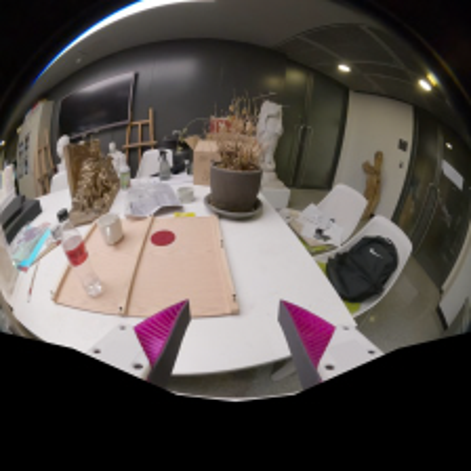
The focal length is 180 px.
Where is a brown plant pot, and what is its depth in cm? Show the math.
Position in the image: (232, 190)
Endpoints: (210, 186), (256, 192)
Apparent size = √((256 - 210)² + (192 - 186)²) = 46 px
Actual size ≈ 19.1 cm
Distance = focal length × actual size / apparent size = 180 × 19.1 / 46 = 74.7 cm
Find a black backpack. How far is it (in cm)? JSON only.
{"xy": [358, 274], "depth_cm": 80.8}
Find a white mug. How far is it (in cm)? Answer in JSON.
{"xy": [110, 226], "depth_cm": 50.0}
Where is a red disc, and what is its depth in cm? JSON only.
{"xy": [165, 238], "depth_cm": 60.9}
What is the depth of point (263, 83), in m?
2.058
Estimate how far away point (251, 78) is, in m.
1.981
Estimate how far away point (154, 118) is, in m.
2.007
